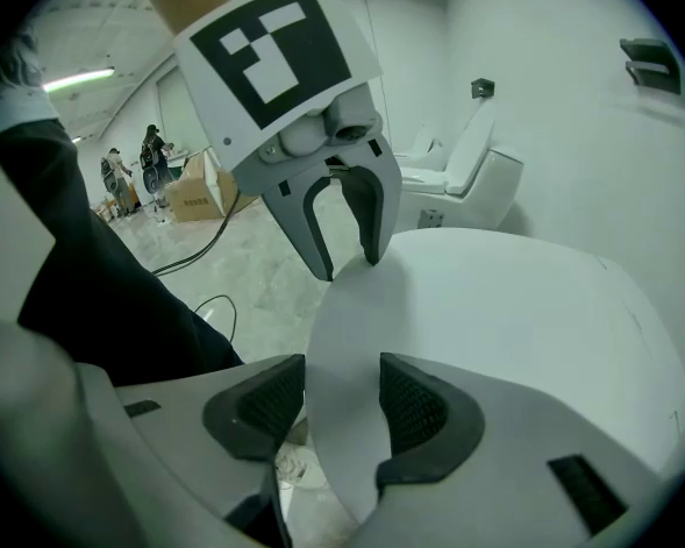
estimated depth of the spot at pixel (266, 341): 60 centimetres
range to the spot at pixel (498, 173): 46 centimetres
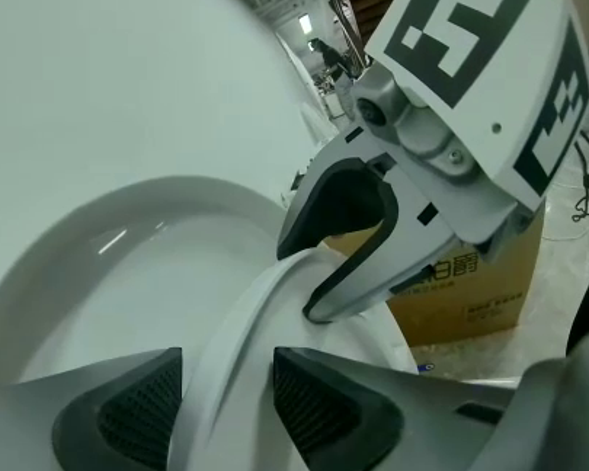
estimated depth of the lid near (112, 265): 11 centimetres
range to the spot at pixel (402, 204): 11 centimetres
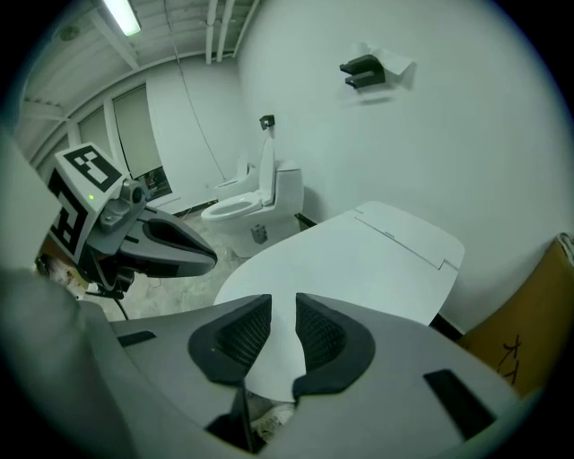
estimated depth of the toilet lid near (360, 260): 30 centimetres
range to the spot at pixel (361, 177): 62 centimetres
